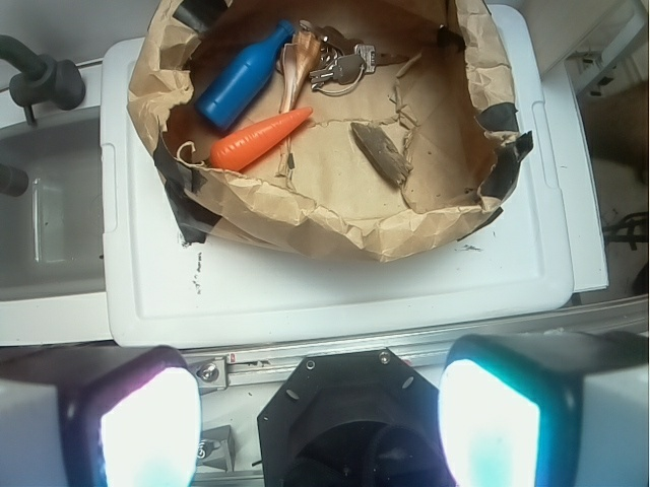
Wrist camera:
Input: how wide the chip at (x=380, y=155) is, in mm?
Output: 25 millimeters
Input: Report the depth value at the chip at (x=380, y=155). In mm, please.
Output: 288 millimeters
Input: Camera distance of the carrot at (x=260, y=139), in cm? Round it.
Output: 29 centimeters
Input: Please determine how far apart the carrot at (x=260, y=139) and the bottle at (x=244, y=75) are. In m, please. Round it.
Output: 0.06 meters
